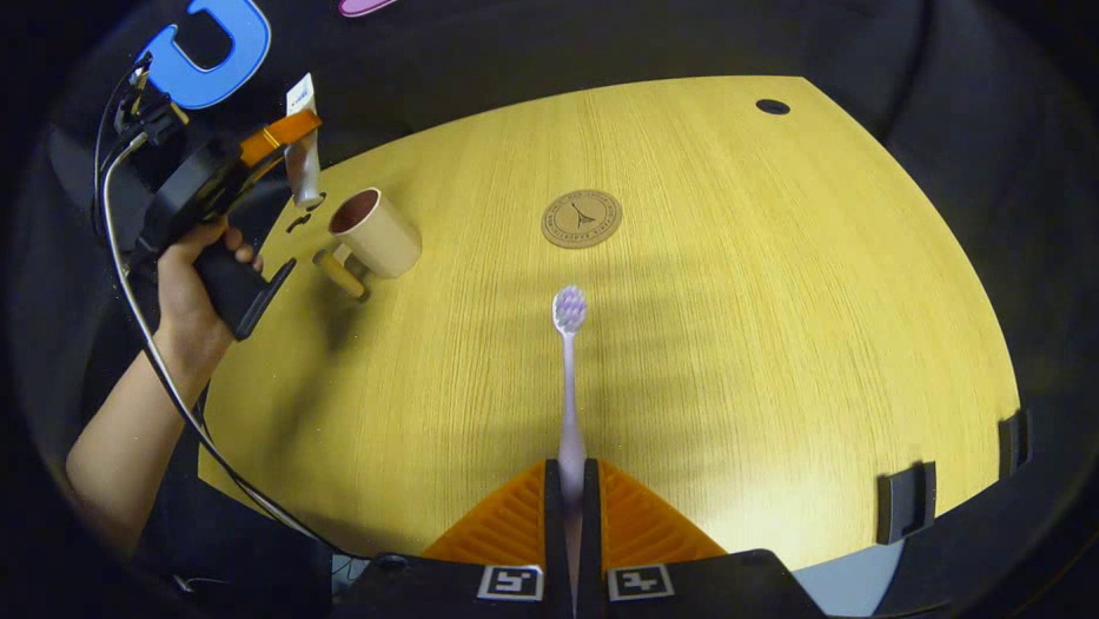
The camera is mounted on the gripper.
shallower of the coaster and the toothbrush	toothbrush
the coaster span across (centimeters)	8.6
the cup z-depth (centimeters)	36.3
